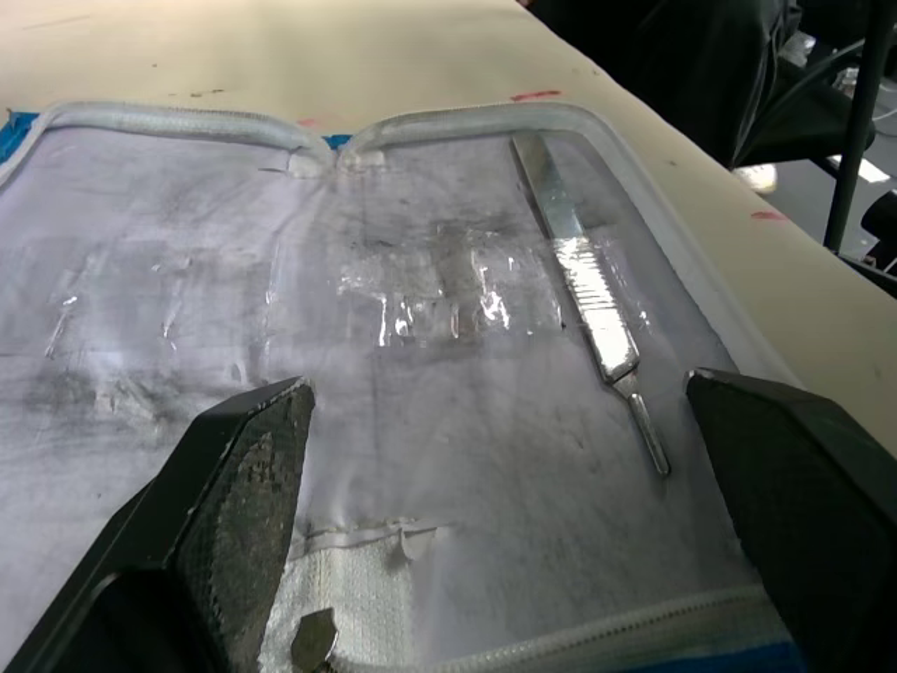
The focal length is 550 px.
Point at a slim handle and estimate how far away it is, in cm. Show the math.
Position in the image: (637, 405)
Opposite edges: (632, 394), (667, 476)
Size in pixels = sqrt((667 - 632)^2 + (476 - 394)^2) = 89 px
Actual size: about 1.6 cm
Depth = focal length * actual size / size in pixels = 550 * 1.6 / 89 = 9.9 cm
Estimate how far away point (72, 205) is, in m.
0.14
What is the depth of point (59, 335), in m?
0.11
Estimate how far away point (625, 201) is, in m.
0.14
